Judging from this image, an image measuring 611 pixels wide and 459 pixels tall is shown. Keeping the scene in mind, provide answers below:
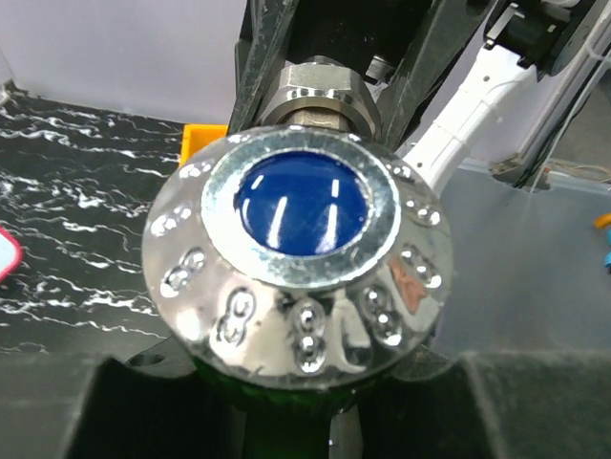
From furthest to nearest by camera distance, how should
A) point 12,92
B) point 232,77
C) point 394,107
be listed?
point 12,92
point 232,77
point 394,107

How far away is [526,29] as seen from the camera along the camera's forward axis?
1.455 feet

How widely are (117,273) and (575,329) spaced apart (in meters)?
0.65

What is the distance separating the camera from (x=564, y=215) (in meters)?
0.73

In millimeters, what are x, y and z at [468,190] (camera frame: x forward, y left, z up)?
(747, -294, 70)

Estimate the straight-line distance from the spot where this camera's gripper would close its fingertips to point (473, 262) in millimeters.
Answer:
560

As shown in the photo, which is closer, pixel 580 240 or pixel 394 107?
pixel 394 107

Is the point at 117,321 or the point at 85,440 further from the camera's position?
the point at 117,321

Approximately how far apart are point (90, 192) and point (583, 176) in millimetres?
901

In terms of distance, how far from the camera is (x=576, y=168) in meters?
0.81

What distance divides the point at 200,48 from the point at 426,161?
1.527 ft

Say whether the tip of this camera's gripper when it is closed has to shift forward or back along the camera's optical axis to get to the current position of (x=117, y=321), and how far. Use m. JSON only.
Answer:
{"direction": "forward", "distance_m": 0.376}

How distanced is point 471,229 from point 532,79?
0.28m

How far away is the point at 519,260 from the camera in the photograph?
2.141ft

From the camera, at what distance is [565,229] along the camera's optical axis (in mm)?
706

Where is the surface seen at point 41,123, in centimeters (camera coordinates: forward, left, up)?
(76.3, 49.6, 19.8)

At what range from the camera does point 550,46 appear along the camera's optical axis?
0.43m

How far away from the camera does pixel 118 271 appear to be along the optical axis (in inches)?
22.60

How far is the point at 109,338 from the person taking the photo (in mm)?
511

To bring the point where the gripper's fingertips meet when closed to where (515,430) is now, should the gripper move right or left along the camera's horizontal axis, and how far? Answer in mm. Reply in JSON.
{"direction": "right", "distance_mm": 20}

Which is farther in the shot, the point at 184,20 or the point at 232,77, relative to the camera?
the point at 232,77

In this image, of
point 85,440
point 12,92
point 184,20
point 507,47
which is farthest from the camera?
point 12,92

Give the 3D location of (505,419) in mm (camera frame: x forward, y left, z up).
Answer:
(31, -15, -14)

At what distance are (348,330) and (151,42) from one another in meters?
0.82

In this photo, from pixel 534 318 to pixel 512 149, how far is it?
337 mm

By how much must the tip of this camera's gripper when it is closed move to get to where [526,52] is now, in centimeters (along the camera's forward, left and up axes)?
(29.8, -24.4, 21.1)

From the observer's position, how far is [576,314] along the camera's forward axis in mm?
597
